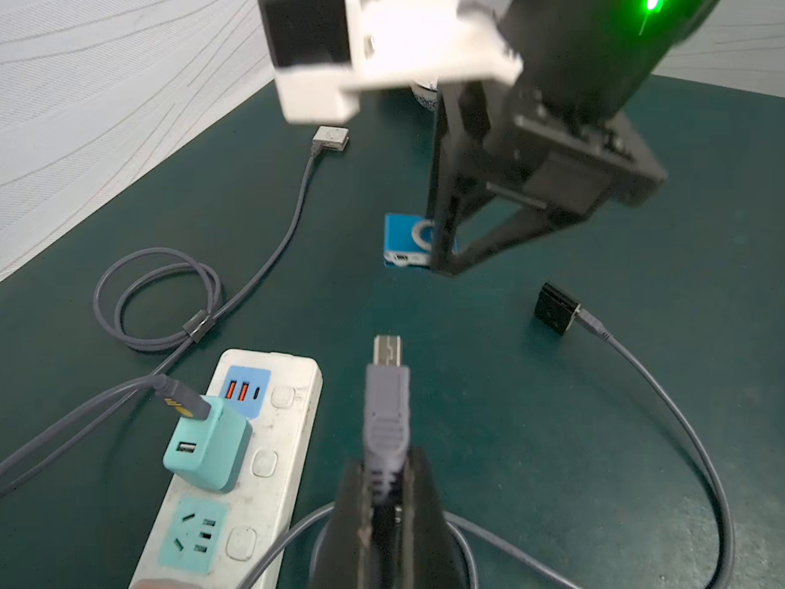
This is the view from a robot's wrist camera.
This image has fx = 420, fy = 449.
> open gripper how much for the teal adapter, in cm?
4.4 cm
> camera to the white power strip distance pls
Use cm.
25.3 cm
